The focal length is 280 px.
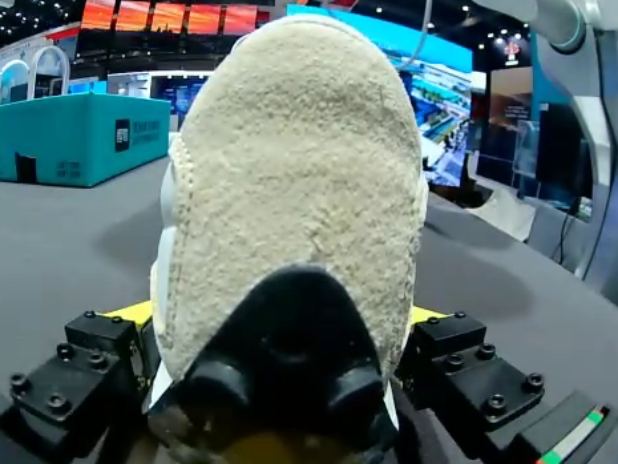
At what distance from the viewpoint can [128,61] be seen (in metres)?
4.005

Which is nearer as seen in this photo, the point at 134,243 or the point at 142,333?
the point at 142,333

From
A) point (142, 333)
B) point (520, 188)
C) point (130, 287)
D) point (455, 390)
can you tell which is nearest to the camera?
point (455, 390)

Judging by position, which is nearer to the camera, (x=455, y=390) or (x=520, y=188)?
(x=455, y=390)

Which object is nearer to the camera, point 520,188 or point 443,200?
point 443,200

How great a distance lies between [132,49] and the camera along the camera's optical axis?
392.9cm

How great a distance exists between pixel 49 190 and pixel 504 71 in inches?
226.81

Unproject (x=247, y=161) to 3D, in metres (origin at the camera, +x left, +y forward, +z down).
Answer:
(0.012, 0.055, -0.014)

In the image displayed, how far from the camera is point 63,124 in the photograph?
0.266m

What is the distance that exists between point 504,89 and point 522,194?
3330 mm

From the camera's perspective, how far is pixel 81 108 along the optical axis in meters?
0.266

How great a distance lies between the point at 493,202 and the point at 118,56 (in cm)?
650.8

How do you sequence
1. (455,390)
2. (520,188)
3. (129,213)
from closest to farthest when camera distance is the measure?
(455,390), (129,213), (520,188)

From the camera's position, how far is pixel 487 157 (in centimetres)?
419.5

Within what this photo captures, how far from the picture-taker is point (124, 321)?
69mm

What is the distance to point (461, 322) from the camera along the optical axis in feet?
0.248

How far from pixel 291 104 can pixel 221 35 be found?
20.184 ft

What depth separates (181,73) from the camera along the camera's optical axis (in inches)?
178.58

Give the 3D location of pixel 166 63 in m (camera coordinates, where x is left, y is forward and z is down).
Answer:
(2.803, 4.323, -3.306)

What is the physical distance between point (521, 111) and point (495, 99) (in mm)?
671

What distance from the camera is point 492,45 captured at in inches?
143.04

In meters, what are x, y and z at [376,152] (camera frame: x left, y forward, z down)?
(-0.015, 0.059, -0.017)

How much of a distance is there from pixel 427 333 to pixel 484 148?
5.440 metres
